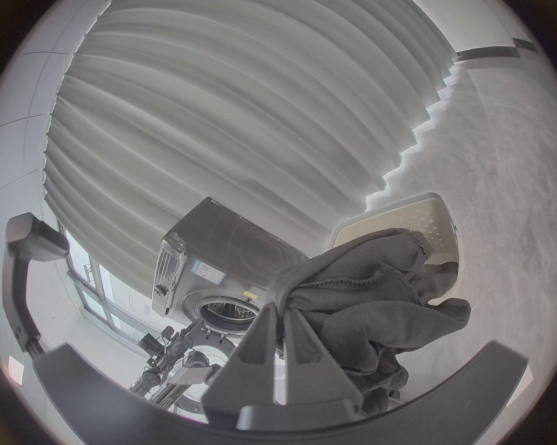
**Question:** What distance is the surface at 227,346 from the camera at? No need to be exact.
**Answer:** 66 cm

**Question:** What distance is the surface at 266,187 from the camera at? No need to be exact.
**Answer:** 78 cm

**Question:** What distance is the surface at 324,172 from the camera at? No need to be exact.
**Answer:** 76 cm

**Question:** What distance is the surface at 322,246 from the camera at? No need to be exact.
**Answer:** 101 cm

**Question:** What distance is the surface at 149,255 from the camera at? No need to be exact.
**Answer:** 93 cm

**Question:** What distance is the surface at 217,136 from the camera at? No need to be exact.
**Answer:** 70 cm

